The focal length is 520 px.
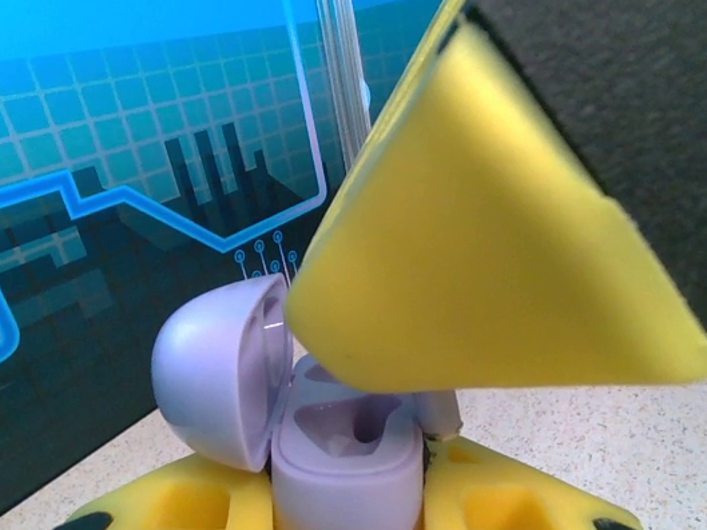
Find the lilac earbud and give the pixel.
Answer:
(444, 415)

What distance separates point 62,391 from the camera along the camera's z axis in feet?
1.752

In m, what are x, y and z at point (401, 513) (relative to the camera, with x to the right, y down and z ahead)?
(0.006, 0.030, 0.062)

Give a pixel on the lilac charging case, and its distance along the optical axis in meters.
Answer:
(344,485), 0.060 meters

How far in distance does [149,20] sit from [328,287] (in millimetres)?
624

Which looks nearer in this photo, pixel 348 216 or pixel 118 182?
pixel 348 216

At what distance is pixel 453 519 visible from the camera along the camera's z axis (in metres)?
0.062

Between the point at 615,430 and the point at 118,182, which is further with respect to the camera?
the point at 118,182

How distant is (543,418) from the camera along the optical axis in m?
0.500

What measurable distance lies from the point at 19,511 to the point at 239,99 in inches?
20.62

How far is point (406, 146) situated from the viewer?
41 mm

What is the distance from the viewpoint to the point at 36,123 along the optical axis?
49.3 centimetres

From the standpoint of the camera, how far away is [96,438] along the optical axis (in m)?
0.568

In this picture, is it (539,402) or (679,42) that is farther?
(539,402)

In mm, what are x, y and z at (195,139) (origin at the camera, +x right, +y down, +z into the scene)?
(-193, -153, 632)

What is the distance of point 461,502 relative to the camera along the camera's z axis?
0.066 metres

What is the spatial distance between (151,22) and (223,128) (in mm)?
144

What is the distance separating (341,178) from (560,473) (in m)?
0.554

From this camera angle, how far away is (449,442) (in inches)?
3.11
